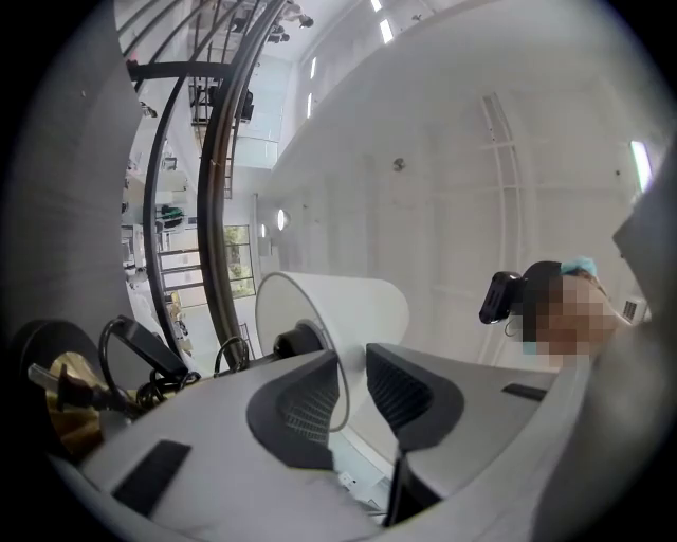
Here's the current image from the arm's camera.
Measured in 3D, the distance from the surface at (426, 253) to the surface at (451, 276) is 0.50 m.
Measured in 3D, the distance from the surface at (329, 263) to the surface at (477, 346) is 3.69 m.
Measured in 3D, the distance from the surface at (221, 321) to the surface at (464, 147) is 2.83 m.
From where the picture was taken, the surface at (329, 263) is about 4.33 m away.
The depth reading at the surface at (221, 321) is 0.39 m.
